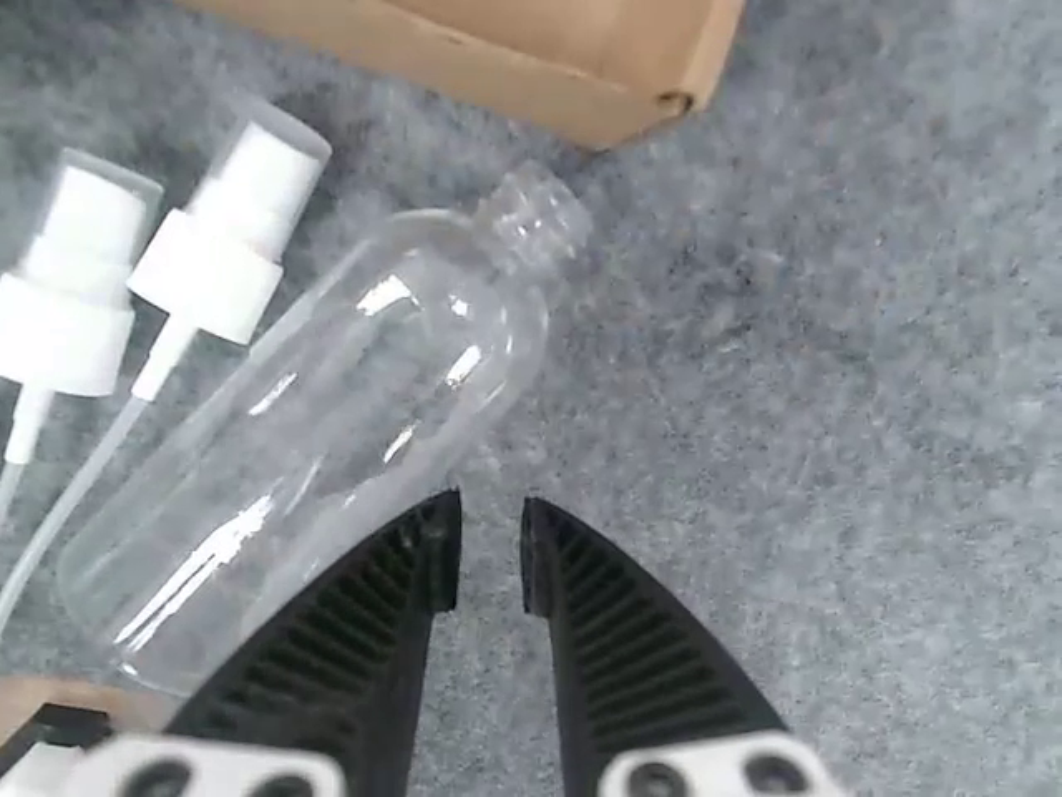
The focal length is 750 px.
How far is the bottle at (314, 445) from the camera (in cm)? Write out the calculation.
Actual size ≈ 14.4 cm
Endpoints: (108, 652), (568, 192)
Size in the image = √((568 - 108)² + (652 - 192)²) = 651 px
Depth = focal length · actual size / size in the image = 750 · 14.4 / 651 = 16.6 cm
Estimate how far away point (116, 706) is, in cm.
17.1
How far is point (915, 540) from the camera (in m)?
0.195
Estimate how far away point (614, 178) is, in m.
0.163
